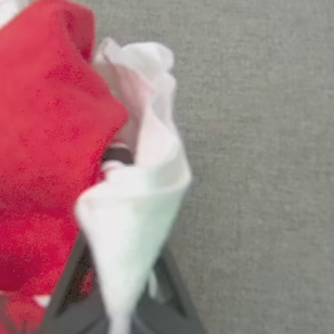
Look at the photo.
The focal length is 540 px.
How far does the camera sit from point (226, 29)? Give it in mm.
279 mm.

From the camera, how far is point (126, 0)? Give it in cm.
29.2 cm.

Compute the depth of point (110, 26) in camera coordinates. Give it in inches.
11.0 in.

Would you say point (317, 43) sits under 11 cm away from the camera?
Nope.

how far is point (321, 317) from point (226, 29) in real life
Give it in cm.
15.2 cm.

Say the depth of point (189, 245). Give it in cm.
21.0 cm.

